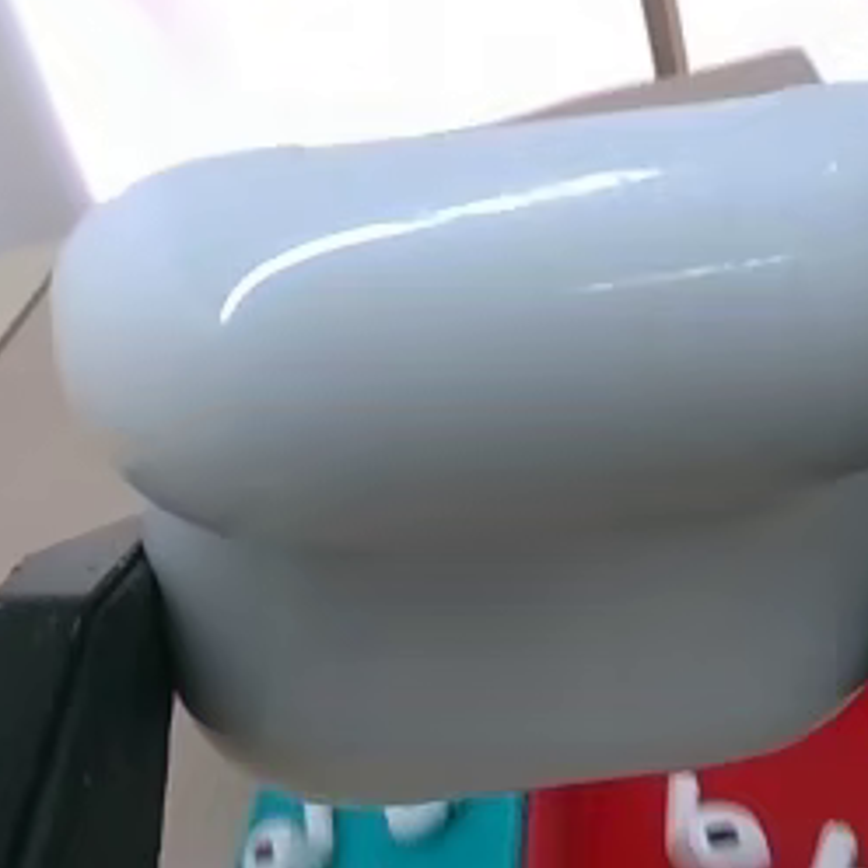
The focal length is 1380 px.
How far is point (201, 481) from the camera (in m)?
0.073
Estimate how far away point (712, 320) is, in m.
0.069
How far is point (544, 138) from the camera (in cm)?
7.4
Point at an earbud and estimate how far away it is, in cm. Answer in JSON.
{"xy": [719, 852], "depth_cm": 24.7}
